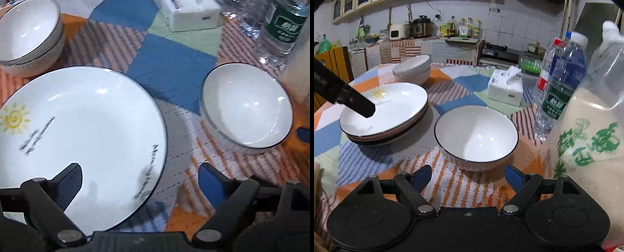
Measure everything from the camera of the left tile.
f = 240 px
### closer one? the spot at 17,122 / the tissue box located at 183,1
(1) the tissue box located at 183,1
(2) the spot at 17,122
2

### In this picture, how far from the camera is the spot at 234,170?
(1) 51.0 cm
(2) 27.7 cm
2

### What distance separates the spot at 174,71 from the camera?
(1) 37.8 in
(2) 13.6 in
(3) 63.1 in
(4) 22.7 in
2

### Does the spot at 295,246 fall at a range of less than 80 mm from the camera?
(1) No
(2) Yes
2

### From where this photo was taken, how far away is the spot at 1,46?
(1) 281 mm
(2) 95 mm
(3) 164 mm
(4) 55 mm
1

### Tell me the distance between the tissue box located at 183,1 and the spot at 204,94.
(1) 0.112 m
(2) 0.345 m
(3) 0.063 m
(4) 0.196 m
4

